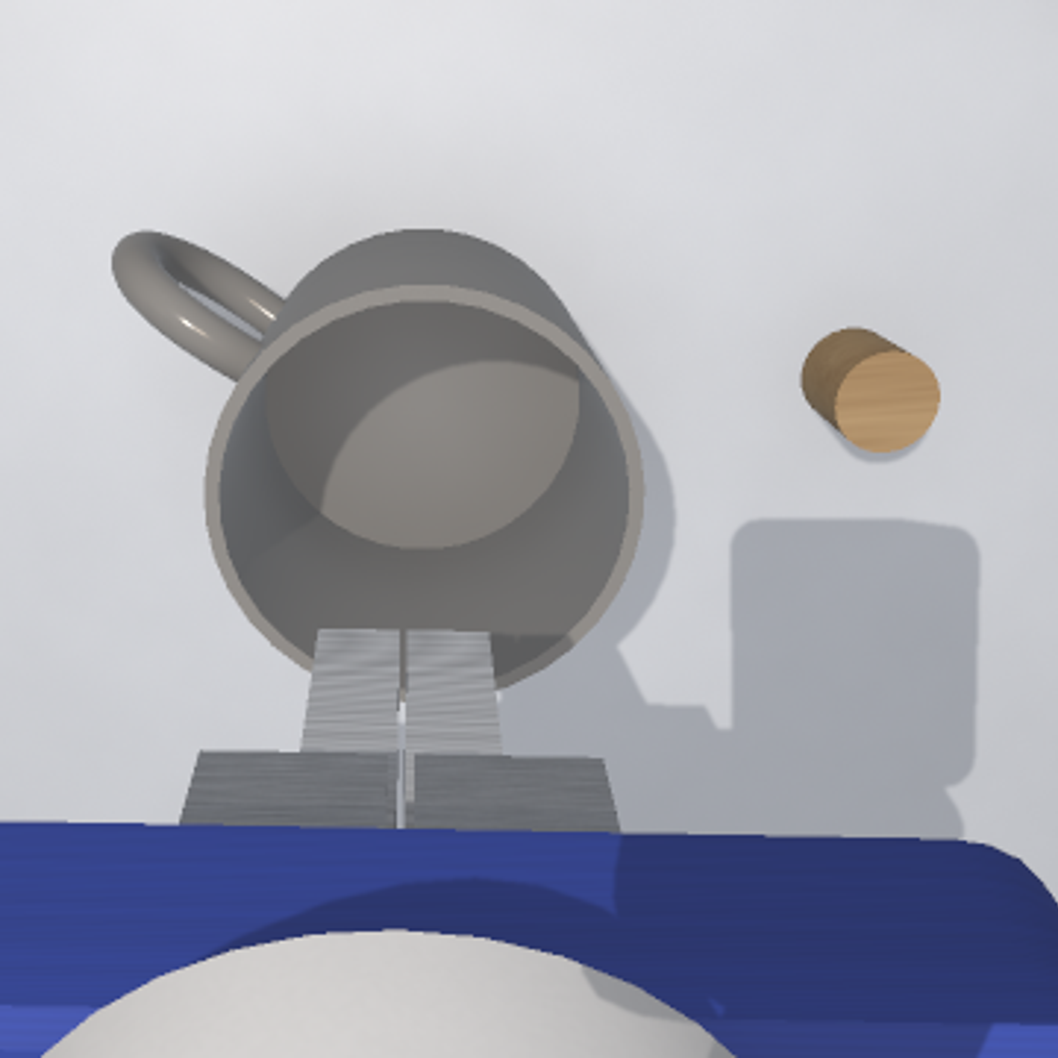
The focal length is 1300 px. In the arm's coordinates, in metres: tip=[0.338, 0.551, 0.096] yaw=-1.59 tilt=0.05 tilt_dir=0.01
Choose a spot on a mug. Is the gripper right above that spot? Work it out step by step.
Mug: pixel (404, 445)
Where the gripper would land: (409, 399)
Error right in the image ≈ -0.001 m
Error up in the image ≈ -0.012 m
Image right, in the arm's axes = (cos(yaw), sin(yaw)) = (cos(-1.59), sin(-1.59)) = (-0.019, -1.000)
Image up, in the arm's axes = (-sin(yaw), cos(yaw)) = (1.000, -0.019)
Move = error right * image right + error up * image up = -0.001 * (-0.019, -1.000) + (-0.012) * (1.000, -0.019) = (-0.012, 0.001) m
New position = tip + move = (0.338, 0.551) + (-0.012, 0.001) = (0.326, 0.552) m
Length of the move = sqrt((-0.012)^2 + 0.001^2) = 0.012 m
Lined up (within 0.02 m)? 0.012 < 0.02, so yes
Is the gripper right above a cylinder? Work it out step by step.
Cylinder: pixel (871, 389)
Where the gripper would land: (409, 399)
Error right in the image ≈ 0.110 m
Error up in the image ≈ 0.012 m
Image right, in the arm's axes = (cos(yaw), sin(yaw)) = (cos(-1.59), sin(-1.59)) = (-0.019, -1.000)
Image up, in the arm's axes = (-sin(yaw), cos(yaw)) = (1.000, -0.019)
Move = error right * image right + error up * image up = 0.110 * (-0.019, -1.000) + 0.012 * (1.000, -0.019) = (0.010, -0.110) m
New position = tip + move = (0.338, 0.551) + (0.010, -0.110) = (0.348, 0.441) m
Length of the move = sqrt(0.010^2 + (-0.110)^2) = 0.110 m
Lined up (within 0.02 m)? 0.110 >= 0.02, so no
